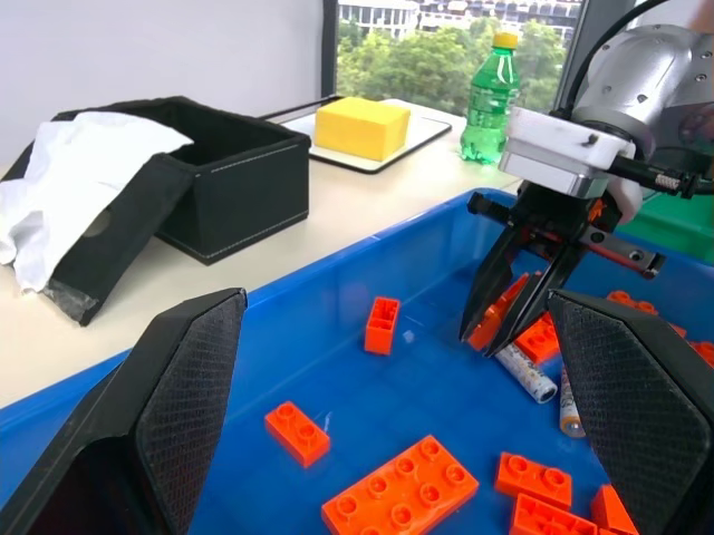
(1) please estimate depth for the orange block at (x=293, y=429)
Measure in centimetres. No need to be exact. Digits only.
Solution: 21
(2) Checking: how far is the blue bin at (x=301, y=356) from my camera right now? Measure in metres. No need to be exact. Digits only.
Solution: 0.25
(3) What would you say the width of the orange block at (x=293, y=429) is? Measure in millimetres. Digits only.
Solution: 17
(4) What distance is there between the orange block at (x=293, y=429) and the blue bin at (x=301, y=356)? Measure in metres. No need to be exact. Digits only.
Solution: 0.05
